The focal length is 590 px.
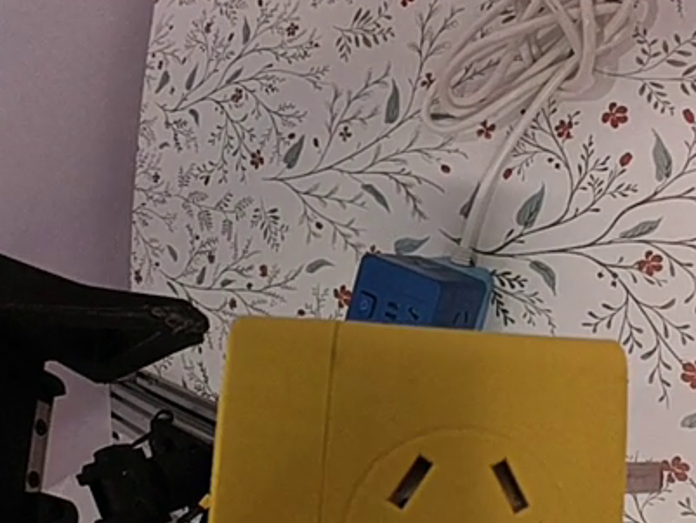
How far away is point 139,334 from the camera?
0.561ft

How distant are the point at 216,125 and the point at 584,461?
1.878 feet

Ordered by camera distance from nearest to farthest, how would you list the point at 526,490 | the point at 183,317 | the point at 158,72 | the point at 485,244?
the point at 526,490, the point at 183,317, the point at 485,244, the point at 158,72

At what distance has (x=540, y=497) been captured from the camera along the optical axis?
7.4cm

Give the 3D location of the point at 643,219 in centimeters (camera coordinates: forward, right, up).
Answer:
(33.2, 18.0, 2.7)

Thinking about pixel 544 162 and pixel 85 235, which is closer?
pixel 544 162

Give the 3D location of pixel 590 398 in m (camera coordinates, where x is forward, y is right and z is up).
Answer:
(0.078, 0.034, -0.019)

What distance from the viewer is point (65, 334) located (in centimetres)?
17.8

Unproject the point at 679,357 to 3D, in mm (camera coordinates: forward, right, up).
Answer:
(317, 200, -57)

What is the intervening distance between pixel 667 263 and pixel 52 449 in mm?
738

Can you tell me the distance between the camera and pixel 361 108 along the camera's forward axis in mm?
471

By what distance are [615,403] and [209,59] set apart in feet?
1.998

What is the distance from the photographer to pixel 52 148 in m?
0.664

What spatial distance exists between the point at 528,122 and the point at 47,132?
569 mm

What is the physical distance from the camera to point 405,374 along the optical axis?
0.264 feet

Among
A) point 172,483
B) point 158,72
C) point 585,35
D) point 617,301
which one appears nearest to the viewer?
point 585,35

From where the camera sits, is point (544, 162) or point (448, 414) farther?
point (544, 162)

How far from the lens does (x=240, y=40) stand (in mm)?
571

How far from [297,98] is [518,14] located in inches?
8.81

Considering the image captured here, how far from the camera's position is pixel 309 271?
1.675 feet

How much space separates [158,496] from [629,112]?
53.3 centimetres

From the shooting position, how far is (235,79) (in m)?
0.577

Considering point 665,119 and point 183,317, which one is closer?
point 183,317
